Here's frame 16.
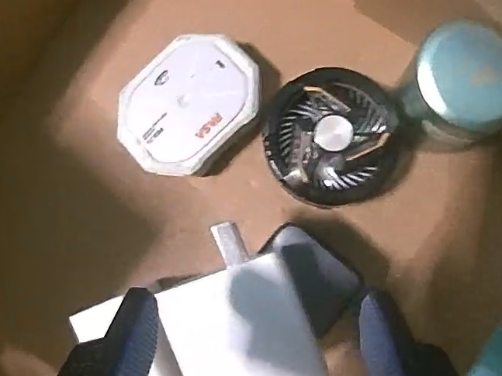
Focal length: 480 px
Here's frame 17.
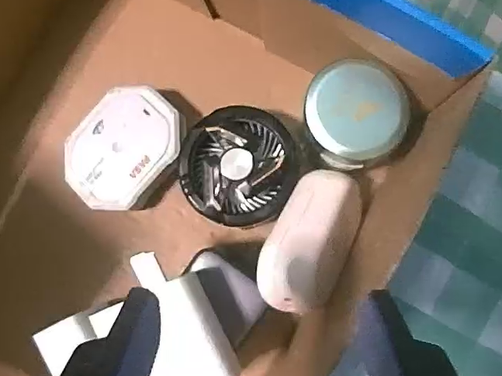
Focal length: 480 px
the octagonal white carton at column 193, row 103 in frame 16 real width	7 centimeters.
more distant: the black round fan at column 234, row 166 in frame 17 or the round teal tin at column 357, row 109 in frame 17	The black round fan.
